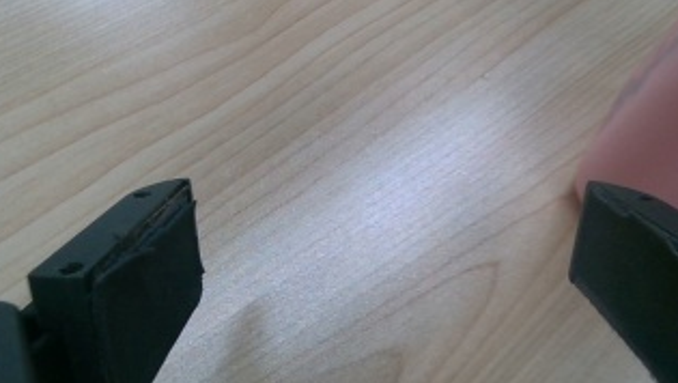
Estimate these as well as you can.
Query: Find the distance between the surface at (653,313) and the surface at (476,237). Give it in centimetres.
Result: My estimate is 6.7 cm.
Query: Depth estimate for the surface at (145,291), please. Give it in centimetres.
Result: I'd say 7.8 cm.
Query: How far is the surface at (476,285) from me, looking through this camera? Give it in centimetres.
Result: About 13.4 cm from the camera.
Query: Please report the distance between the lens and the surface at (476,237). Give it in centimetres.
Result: About 14.1 cm.
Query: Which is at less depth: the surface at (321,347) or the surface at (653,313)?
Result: The closer one is the surface at (653,313).
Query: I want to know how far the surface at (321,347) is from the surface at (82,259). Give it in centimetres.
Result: ~7.2 cm
